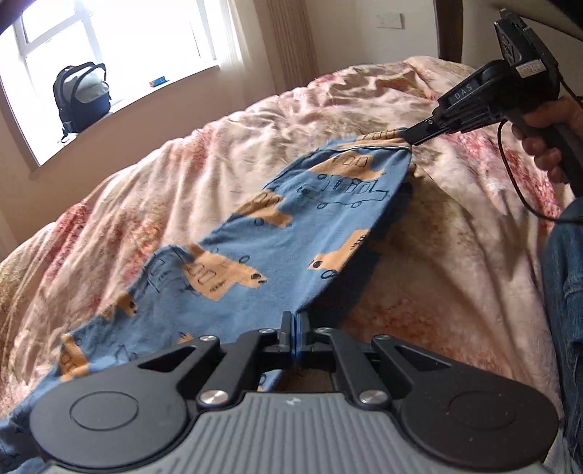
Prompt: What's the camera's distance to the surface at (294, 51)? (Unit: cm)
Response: Around 132.0 centimetres

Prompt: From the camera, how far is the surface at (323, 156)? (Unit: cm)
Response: Around 29.5 centimetres

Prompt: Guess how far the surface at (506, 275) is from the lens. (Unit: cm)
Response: Around 19.3 centimetres

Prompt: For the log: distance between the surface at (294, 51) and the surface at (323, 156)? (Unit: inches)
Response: Around 59.9 inches

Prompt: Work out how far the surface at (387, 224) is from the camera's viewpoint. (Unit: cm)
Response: Around 24.2 centimetres

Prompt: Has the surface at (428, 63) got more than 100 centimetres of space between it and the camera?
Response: No

